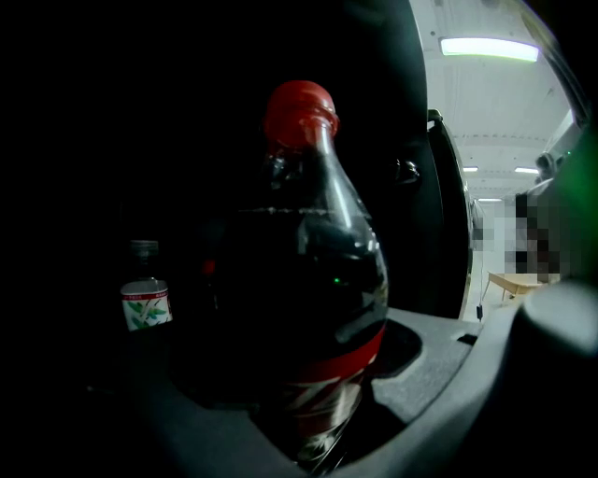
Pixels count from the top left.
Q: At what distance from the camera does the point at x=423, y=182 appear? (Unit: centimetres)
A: 15.2 centimetres
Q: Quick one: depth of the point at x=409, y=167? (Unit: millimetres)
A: 141 millimetres
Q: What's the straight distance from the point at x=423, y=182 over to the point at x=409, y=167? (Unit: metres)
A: 0.038 metres
